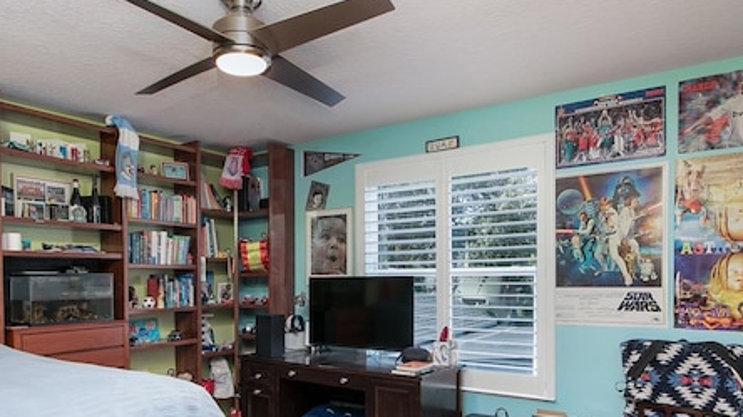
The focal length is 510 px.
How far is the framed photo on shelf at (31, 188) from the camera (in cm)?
335.0
